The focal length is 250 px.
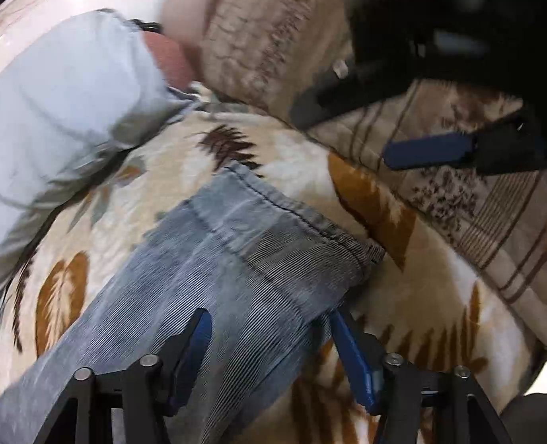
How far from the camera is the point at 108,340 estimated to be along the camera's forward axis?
0.133 metres

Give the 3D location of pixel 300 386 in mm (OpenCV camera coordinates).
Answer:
(16, 92, 115)

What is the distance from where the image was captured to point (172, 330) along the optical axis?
0.445ft

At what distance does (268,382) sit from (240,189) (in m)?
0.144

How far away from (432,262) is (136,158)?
33.4 centimetres

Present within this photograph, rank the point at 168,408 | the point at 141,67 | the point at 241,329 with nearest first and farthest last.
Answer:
the point at 168,408
the point at 241,329
the point at 141,67

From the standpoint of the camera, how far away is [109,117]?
200mm

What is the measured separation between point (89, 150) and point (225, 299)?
0.215 metres

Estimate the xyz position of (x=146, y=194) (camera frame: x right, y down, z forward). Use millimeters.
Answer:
(-130, -30, 227)

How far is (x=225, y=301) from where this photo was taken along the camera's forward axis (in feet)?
0.472

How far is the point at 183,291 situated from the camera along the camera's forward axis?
15.3 cm

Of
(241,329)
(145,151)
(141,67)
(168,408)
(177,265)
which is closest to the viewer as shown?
(168,408)

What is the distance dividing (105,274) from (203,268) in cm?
10.6

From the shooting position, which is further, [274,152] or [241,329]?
[274,152]

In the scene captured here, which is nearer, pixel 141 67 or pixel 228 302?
pixel 228 302

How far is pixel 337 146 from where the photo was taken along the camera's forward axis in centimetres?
23.3

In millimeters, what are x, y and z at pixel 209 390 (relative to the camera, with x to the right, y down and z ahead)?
(-37, 95, 112)

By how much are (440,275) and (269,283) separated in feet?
0.398

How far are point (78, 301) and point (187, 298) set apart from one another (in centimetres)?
12.7

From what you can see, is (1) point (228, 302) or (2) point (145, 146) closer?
(1) point (228, 302)

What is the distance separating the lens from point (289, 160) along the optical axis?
0.744 feet

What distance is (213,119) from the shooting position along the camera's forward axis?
0.961 feet

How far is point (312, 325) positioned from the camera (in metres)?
0.131
